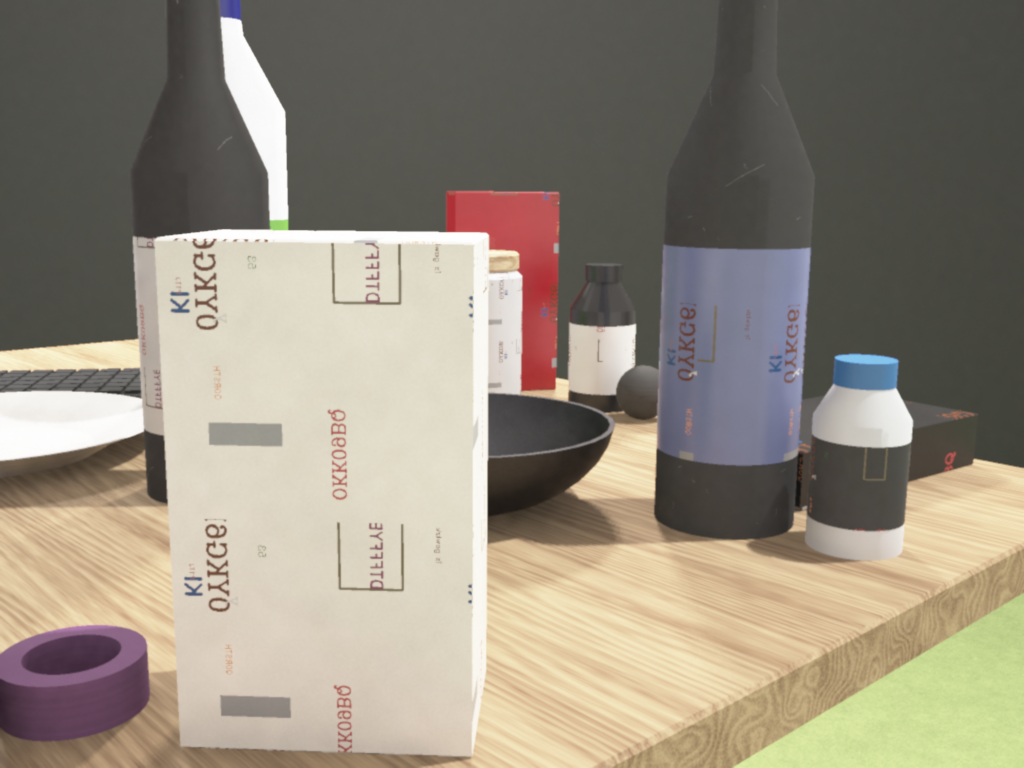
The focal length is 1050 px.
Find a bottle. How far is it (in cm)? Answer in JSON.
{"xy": [600, 338], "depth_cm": 84.3}
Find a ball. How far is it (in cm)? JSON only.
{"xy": [639, 392], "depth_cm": 80.7}
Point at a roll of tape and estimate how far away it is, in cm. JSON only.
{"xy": [73, 694], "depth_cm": 33.9}
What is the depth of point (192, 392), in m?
0.315
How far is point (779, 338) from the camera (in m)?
0.529
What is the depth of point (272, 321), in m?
0.310
